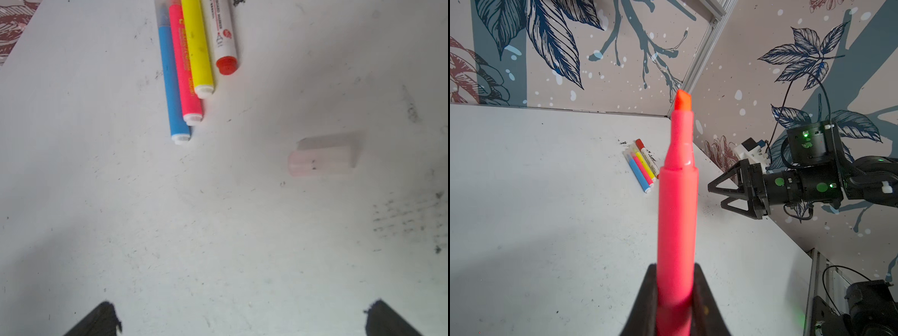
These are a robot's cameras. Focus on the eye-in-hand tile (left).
**Determine the lateral and vertical displacement of the end effector required to align it with the loose translucent pen cap located at (321, 158) in the gripper's frame.**
4.9 cm to the right, then 2.2 cm up.

**would 10 cm of forward travel leave the gripper short of the loose translucent pen cap located at (321, 158)
Write 1 for yes and 0 for no.**
0

